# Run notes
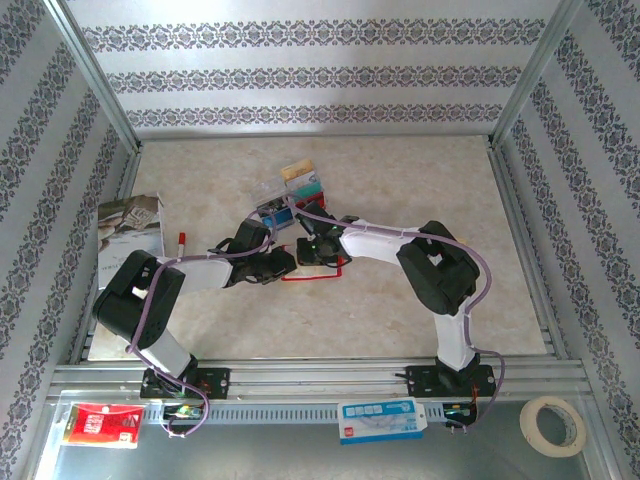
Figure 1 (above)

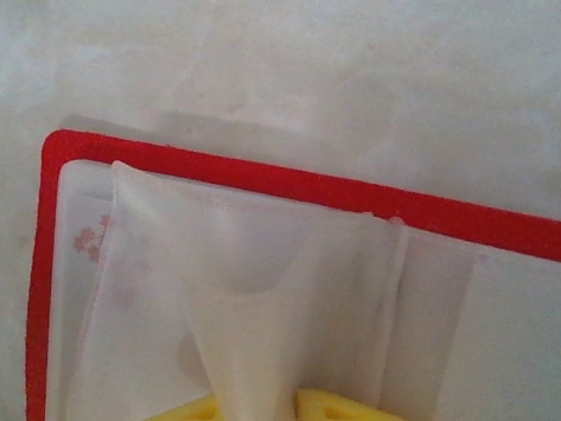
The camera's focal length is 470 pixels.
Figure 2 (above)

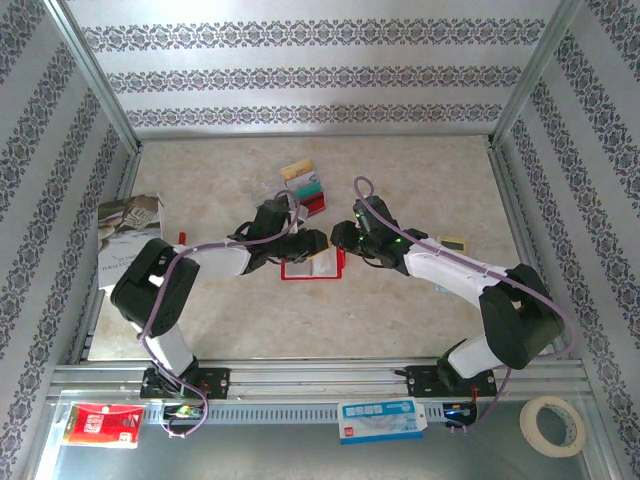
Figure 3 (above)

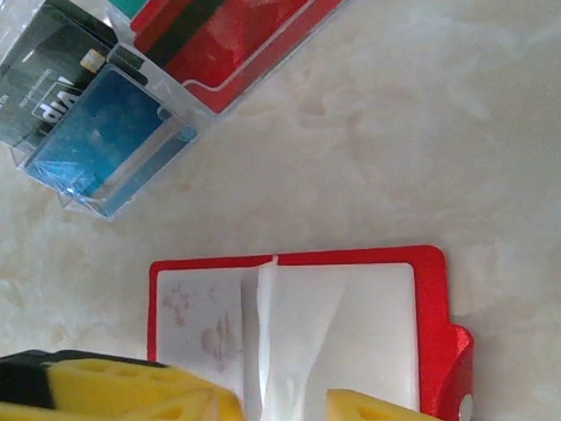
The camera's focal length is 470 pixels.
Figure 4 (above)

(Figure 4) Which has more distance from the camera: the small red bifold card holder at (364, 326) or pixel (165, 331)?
Of pixel (165, 331) and the small red bifold card holder at (364, 326), the one with the larger depth is pixel (165, 331).
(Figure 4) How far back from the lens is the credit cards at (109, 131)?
The depth of the credit cards at (109, 131) is 24.4 cm.
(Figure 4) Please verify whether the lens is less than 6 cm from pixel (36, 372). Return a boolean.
False
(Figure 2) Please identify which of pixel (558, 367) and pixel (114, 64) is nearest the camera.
Between pixel (558, 367) and pixel (114, 64), the one that comes first in depth is pixel (558, 367).
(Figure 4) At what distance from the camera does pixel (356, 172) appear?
Pixel (356, 172) is at a depth of 20.3 cm.
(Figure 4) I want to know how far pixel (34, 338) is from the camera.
Pixel (34, 338) appears at a camera distance of 32.0 cm.
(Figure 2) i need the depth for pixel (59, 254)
Seen from the camera, pixel (59, 254) lies at a depth of 11.0 cm.
